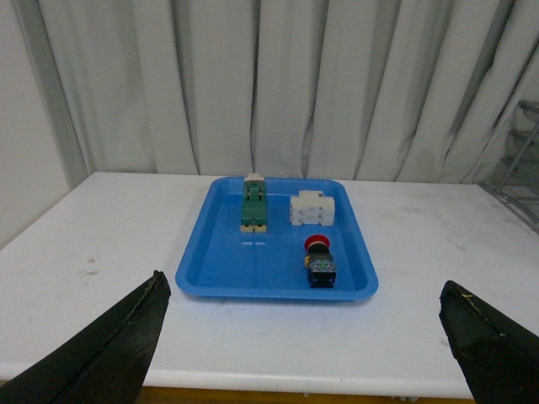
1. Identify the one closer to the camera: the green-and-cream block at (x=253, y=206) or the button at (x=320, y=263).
Looks like the button.
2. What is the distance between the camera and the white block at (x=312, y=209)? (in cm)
It's 58.3 cm away.
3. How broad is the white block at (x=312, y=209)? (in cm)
7.6 cm wide.
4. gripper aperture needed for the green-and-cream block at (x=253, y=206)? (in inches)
Around 1.6 in, I'd say.
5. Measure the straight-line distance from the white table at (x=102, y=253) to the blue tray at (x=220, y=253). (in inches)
Roughly 7.2 in.
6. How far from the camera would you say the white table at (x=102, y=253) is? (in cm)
It's roughly 52.0 cm from the lens.
